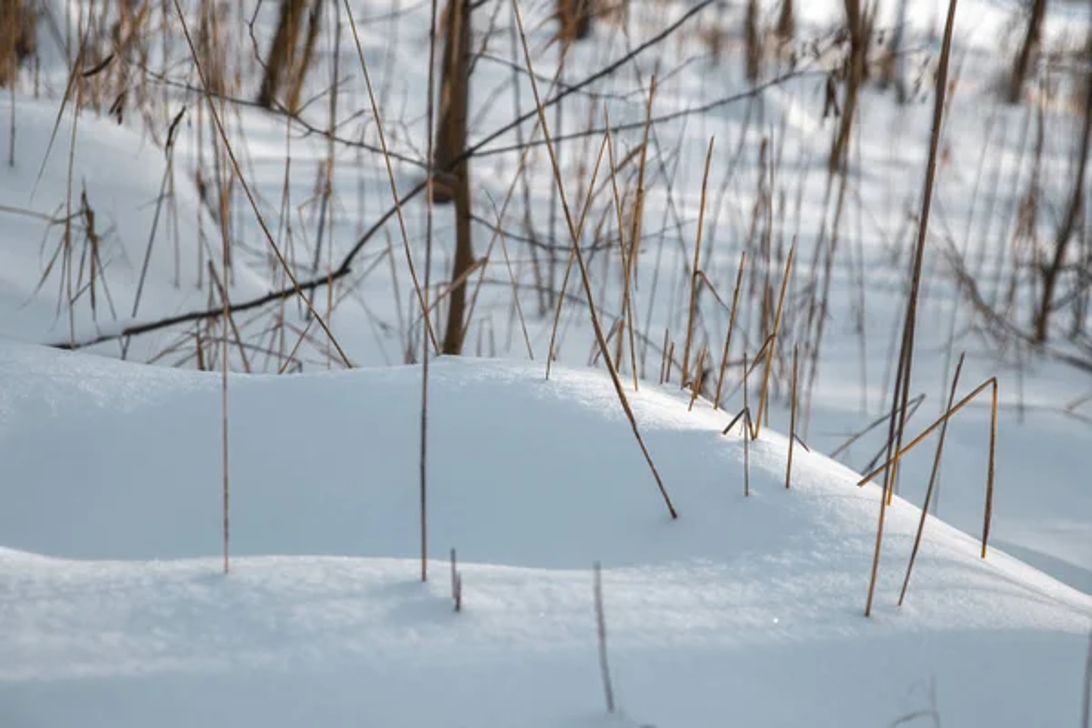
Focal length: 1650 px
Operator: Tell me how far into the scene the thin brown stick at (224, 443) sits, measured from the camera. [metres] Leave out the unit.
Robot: 2.098
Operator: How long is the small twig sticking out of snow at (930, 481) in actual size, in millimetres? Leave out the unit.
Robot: 345
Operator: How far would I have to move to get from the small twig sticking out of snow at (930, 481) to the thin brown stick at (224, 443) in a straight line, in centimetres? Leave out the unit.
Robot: 90.6
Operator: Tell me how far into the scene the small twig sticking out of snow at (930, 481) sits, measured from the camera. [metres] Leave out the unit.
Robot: 2.124
